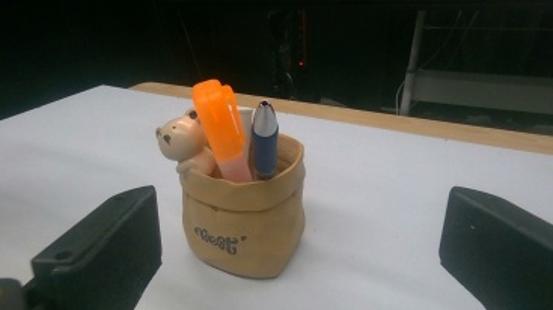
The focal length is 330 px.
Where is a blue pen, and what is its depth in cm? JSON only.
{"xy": [265, 139], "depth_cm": 13.5}
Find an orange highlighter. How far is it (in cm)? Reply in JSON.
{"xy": [222, 127], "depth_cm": 16.6}
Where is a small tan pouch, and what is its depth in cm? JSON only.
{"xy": [246, 221], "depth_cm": 18.7}
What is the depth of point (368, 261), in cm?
22.3
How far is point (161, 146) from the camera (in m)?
0.185
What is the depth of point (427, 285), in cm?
20.3
